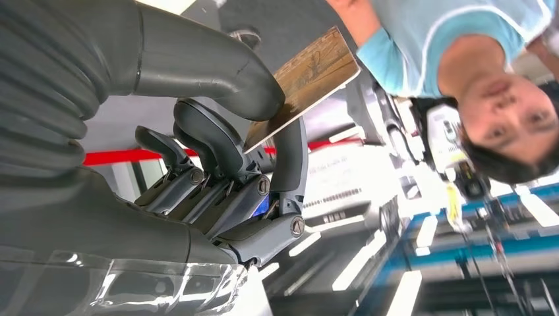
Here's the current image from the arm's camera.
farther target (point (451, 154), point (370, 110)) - Point (370, 110)
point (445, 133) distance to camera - 1.6 m
